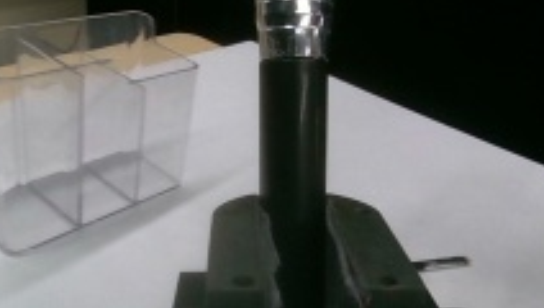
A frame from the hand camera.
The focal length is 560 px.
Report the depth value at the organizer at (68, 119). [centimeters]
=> Approximately 27.2 centimeters.
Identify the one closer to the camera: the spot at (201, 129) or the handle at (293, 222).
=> The handle at (293, 222).
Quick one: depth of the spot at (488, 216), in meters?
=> Approximately 0.417 meters.
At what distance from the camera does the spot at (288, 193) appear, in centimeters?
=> Approximately 8.5 centimeters.
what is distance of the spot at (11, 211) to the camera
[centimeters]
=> Approximately 27.0 centimeters.
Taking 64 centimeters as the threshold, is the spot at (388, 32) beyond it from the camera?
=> Yep.
